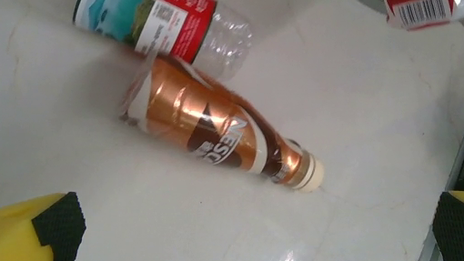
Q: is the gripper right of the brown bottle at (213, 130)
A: yes
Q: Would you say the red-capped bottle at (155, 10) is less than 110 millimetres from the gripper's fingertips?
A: no
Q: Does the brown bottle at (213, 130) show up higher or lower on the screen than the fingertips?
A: higher
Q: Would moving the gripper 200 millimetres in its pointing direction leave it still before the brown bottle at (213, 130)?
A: no
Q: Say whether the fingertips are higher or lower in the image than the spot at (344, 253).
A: higher
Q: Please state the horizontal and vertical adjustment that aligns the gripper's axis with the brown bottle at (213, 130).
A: left: 26 millimetres and down: 60 millimetres
